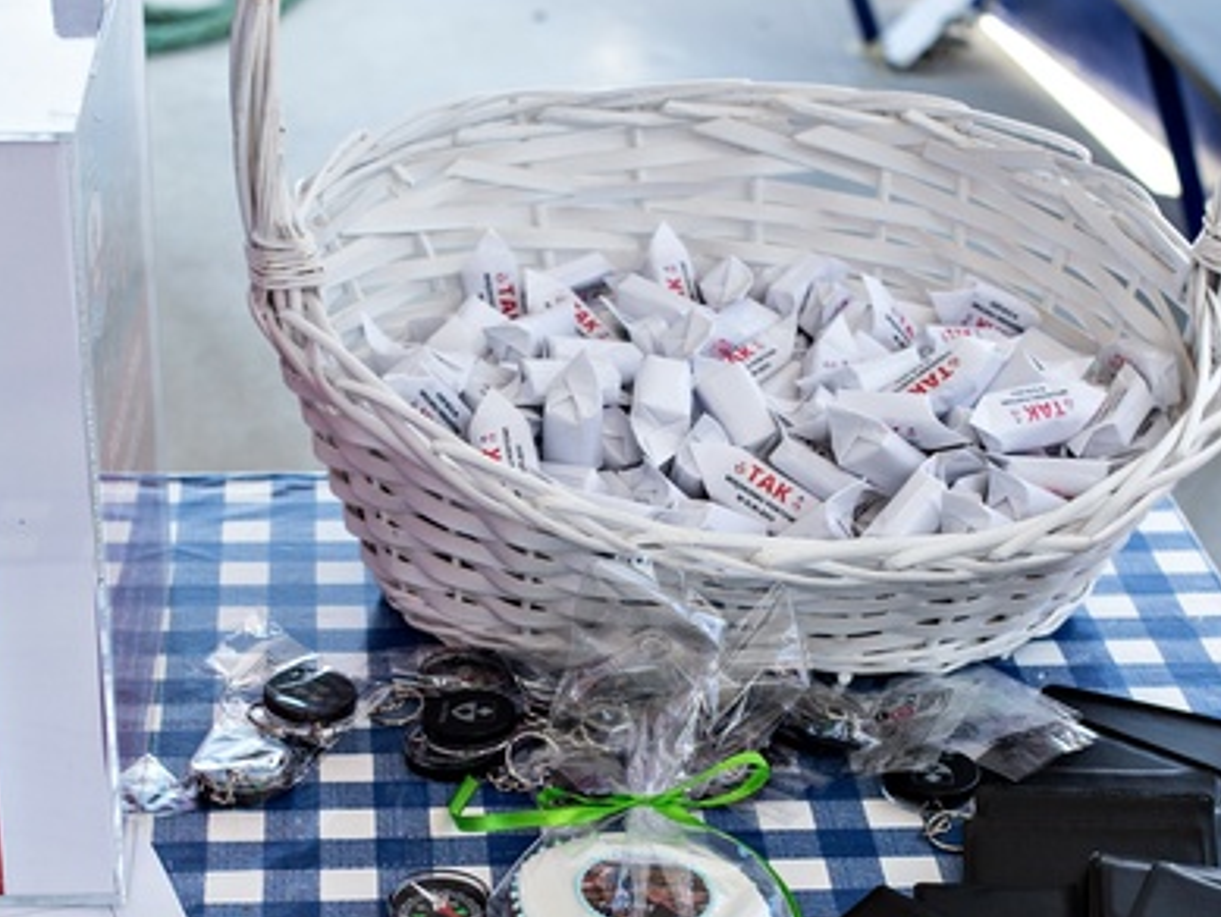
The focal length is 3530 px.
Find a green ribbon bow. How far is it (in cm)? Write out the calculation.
Location: (663, 802)
Edges: (447, 805), (761, 792)
Apparent size = sqrt((761 - 447)^2 + (805 - 792)^2) = 314 px
Physical size ≈ 10.8 cm
Depth = focal length * physical size / apparent size = 3530 * 10.8 / 314 = 121.4 cm
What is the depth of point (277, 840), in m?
1.202
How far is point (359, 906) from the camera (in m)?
1.175
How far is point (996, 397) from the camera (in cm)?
130.9
